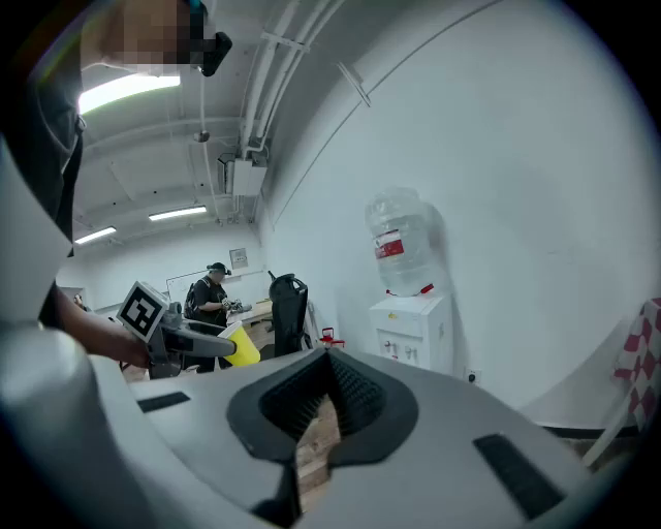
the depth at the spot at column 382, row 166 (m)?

approximately 0.790 metres

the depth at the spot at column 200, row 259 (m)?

approximately 3.020 metres

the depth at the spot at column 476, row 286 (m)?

approximately 0.517 metres

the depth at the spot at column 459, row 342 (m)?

approximately 0.592 metres

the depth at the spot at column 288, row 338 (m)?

approximately 0.955 metres

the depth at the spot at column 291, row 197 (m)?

approximately 1.814 metres

